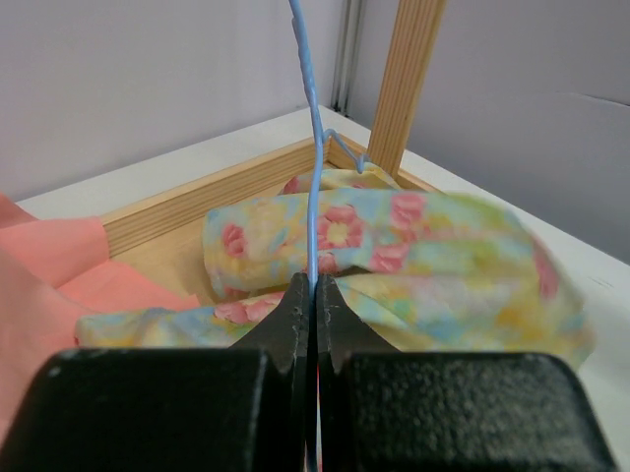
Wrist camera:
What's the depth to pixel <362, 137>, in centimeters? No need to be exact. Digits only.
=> 70
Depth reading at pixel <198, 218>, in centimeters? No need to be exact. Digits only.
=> 48
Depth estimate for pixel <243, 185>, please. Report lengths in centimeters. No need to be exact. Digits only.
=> 50
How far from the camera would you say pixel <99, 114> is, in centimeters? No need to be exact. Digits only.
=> 50
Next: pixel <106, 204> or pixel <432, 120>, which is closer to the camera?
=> pixel <106, 204>
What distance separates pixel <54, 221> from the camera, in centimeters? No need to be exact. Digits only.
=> 38
